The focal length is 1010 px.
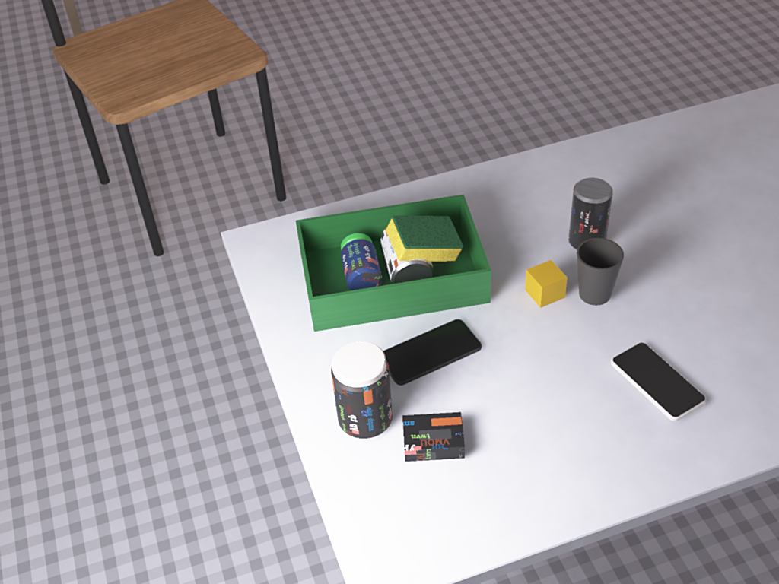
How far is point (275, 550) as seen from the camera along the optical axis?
81.56 inches

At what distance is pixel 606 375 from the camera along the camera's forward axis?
62.15 inches

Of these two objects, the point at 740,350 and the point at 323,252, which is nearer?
the point at 740,350

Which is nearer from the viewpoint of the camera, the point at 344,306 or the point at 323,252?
the point at 344,306

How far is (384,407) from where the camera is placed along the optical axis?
148.1 centimetres

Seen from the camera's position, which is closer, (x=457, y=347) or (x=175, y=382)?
(x=457, y=347)

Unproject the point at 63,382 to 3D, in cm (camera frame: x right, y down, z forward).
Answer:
(-78.0, 21.6, 242.0)

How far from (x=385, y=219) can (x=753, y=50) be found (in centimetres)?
200.3

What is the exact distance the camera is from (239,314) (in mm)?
2549

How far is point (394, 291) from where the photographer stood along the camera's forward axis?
1641 mm

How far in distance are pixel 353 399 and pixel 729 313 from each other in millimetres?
656

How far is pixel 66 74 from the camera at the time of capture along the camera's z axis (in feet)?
8.794

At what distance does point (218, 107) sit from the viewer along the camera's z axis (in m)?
3.014

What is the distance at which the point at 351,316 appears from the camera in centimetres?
166.5

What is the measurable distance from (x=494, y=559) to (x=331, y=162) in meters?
1.793

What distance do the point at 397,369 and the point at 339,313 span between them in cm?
14.0

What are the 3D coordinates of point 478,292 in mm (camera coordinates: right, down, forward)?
(148, 1, 1678)
